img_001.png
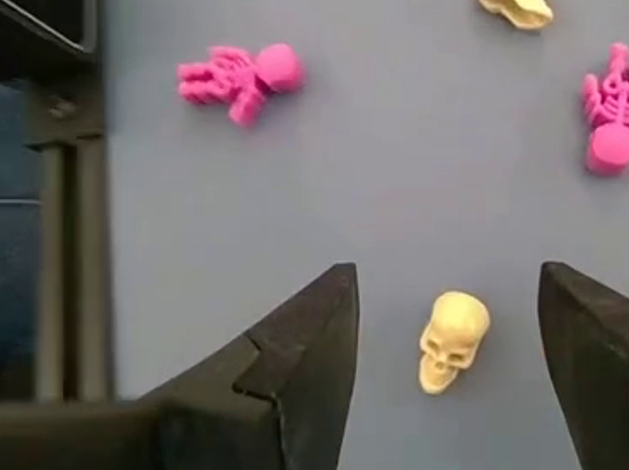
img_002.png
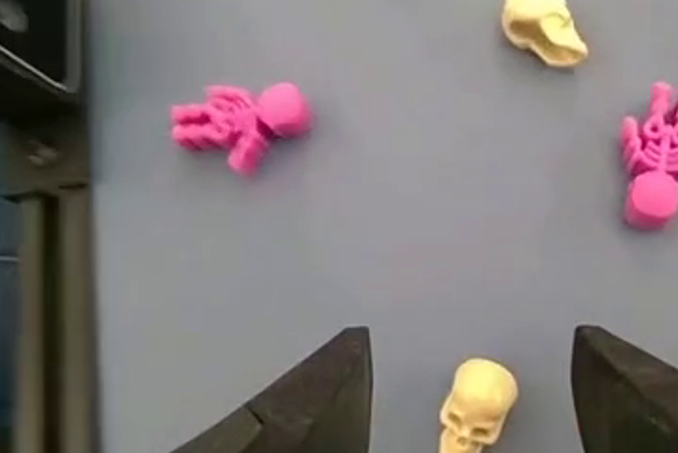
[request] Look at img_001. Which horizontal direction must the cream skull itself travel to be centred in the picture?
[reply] Left
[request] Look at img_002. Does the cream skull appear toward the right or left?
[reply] Right
